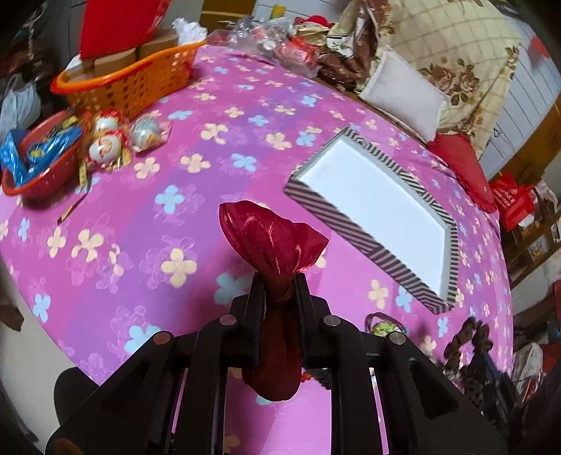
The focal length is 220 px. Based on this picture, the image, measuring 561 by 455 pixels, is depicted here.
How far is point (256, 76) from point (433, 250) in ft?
2.02

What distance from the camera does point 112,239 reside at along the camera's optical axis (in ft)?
0.64

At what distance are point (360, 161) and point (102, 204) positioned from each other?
17.49 inches

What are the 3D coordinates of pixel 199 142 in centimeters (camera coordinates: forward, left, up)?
(30.3, 12.2, 13.5)

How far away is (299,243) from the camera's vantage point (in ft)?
0.38

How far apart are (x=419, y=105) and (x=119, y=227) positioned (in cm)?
110.3

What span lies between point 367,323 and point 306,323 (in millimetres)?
206

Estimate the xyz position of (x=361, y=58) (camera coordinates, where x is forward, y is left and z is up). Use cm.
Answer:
(65.3, -35.6, 72.2)

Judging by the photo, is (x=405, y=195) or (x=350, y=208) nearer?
(x=350, y=208)

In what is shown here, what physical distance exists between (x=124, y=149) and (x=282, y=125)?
0.29 meters

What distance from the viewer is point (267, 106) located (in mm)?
416

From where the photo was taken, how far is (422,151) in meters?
0.55

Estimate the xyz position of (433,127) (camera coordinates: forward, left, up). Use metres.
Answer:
(0.719, -0.714, 0.464)

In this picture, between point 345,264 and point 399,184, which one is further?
point 399,184

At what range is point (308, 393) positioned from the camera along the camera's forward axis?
0.17m

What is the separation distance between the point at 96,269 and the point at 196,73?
50.6cm

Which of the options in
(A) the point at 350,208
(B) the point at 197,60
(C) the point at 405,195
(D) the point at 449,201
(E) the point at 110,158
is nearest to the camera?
(E) the point at 110,158

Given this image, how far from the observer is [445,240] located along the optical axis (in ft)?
1.16

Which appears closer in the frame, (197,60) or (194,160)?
(194,160)

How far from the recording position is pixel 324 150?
1.203ft

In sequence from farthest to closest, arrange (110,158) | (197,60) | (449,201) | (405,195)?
(449,201) > (197,60) > (405,195) > (110,158)

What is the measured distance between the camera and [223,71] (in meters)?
0.45

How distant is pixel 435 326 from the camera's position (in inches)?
10.11
